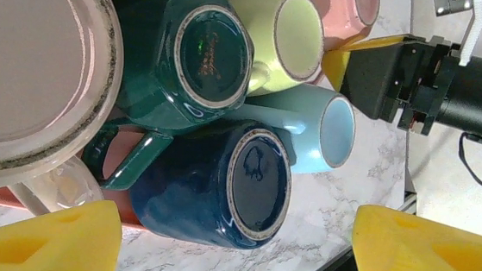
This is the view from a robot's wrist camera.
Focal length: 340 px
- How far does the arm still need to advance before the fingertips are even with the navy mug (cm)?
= 7.7
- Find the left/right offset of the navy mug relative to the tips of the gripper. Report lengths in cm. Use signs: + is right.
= -1.6
